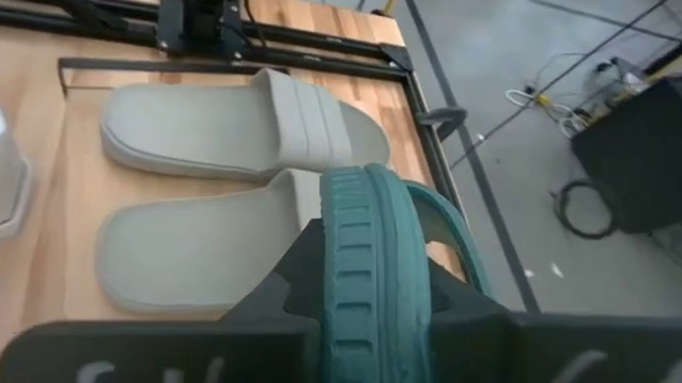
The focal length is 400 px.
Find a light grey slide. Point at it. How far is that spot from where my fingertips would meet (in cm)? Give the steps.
Where the fingertips would meet: pixel (348, 232), depth ~ 10.9 cm
Light grey slide: pixel (242, 132), depth ~ 35.0 cm
Forward = object depth - fingertip depth = 35.0 - 10.9 = 24.1 cm
Right of the fingertips ~ -6.9 cm
Down from the fingertips ~ -4.6 cm
Total distance = sqrt(forward**2 + right**2 + down**2) = sqrt(24.1**2 + (-6.9)**2 + (-4.6)**2) = 25.5 cm
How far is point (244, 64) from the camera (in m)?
0.630
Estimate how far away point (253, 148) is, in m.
0.344
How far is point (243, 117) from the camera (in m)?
0.358
